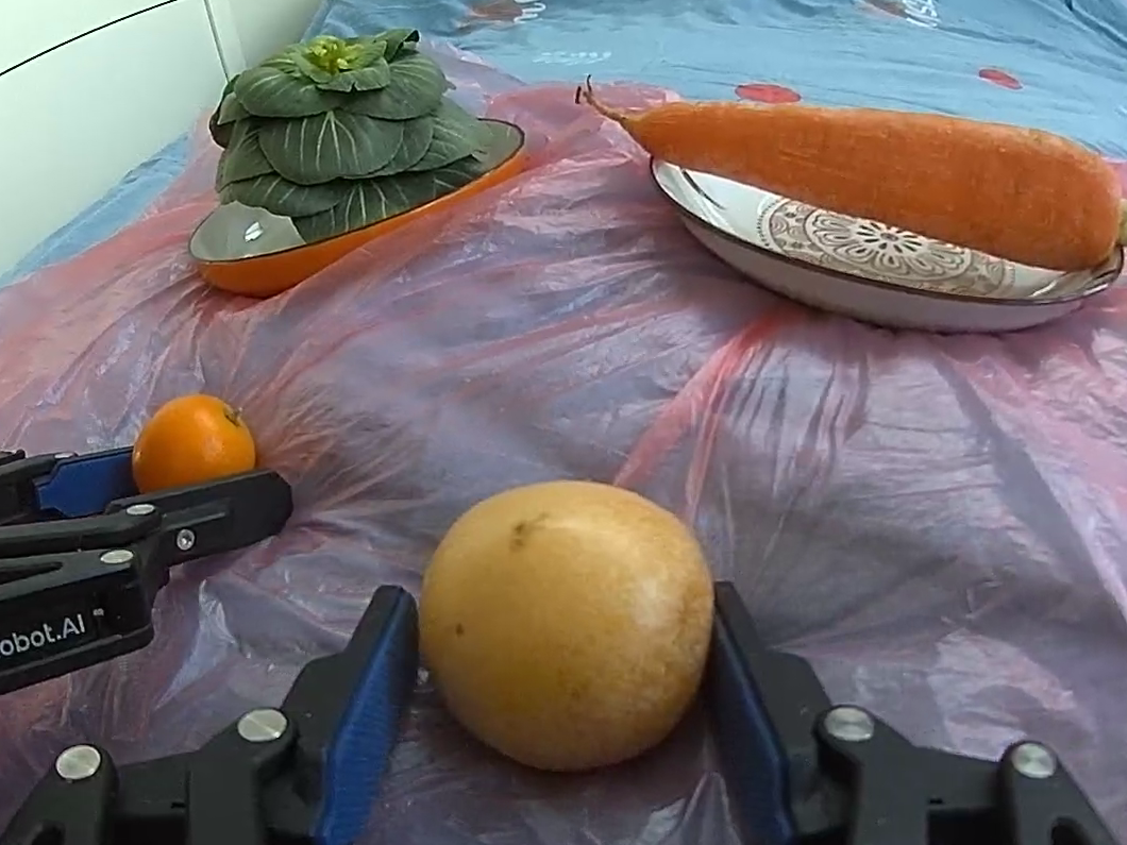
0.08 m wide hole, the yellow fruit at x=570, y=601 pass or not yes
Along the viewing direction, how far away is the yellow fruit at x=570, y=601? 0.090 m
